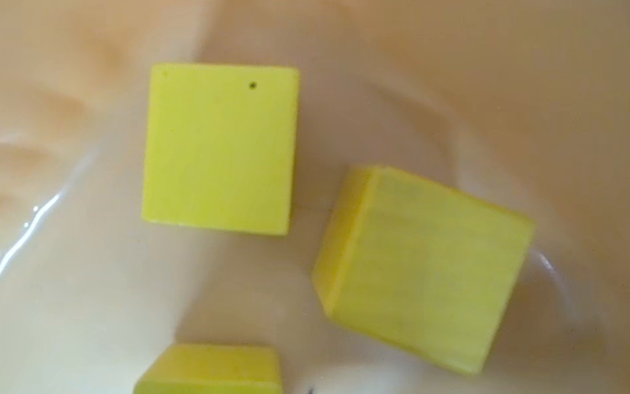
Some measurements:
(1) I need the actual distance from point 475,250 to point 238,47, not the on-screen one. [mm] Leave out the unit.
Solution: 68
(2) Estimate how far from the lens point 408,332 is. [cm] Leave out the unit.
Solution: 9
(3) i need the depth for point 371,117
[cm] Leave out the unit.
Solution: 11
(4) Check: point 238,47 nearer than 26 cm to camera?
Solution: yep
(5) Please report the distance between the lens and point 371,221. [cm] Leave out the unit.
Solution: 9
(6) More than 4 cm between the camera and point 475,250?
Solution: yep
